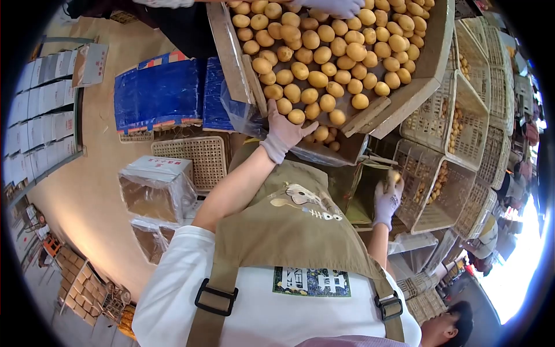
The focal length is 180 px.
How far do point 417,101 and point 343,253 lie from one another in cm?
40.7

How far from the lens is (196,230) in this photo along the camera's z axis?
0.245 meters

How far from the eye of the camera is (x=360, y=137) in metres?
0.569

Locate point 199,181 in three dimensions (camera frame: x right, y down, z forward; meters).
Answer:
(-0.517, 0.053, 1.098)

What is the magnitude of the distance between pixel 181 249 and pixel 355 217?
785 mm

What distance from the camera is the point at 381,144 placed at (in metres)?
0.891

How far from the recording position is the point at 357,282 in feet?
0.616

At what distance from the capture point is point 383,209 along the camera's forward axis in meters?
0.418

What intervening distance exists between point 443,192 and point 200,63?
1649 millimetres

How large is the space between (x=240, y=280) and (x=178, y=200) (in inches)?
30.16

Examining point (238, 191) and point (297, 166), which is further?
point (297, 166)

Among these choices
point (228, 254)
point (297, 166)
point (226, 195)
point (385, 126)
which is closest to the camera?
point (228, 254)

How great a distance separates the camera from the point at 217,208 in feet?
1.023

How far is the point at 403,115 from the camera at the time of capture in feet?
1.129

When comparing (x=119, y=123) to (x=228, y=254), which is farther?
(x=119, y=123)

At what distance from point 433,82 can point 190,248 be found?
24.70 inches

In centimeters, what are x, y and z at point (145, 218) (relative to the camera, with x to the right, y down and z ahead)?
(-78.4, 26.4, 81.5)

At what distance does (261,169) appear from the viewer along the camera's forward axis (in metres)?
0.375

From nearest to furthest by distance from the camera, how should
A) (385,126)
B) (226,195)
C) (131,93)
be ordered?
1. (226,195)
2. (385,126)
3. (131,93)

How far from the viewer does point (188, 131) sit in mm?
1028

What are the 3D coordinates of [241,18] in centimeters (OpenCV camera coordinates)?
(-8.0, -34.3, 27.7)

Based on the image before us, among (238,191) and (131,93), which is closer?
(238,191)

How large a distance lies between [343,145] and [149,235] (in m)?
1.266
